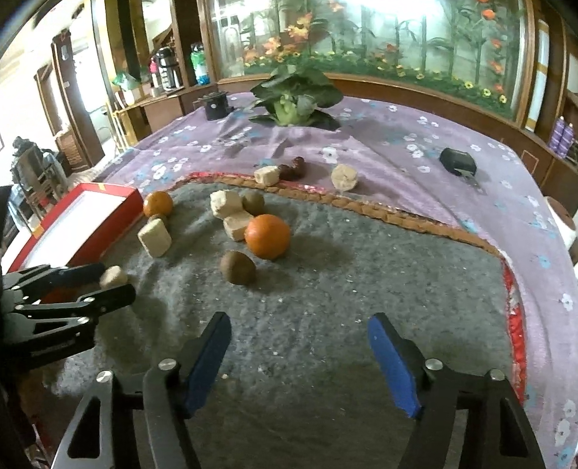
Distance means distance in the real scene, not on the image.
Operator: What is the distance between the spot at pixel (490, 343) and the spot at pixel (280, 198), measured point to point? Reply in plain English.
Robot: Taking depth into account, the spot at pixel (490, 343) and the spot at pixel (280, 198) are 22.7 centimetres apart.
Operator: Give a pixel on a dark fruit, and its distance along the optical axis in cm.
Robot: (297, 167), 26.3 centimetres
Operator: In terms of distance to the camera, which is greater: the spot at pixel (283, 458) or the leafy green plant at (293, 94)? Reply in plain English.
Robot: For the spot at pixel (283, 458) versus the leafy green plant at (293, 94), the deeper object is the leafy green plant at (293, 94).
